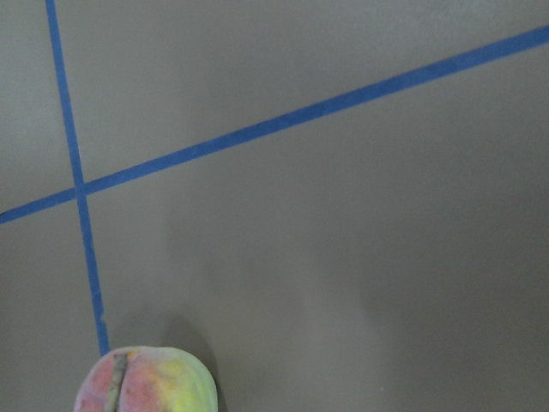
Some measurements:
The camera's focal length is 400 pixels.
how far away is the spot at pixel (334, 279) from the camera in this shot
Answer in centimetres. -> 24.9 cm
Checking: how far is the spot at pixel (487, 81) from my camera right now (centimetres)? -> 22.6 cm
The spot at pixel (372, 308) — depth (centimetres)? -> 24.1 cm
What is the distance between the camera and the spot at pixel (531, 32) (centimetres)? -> 22.0 cm
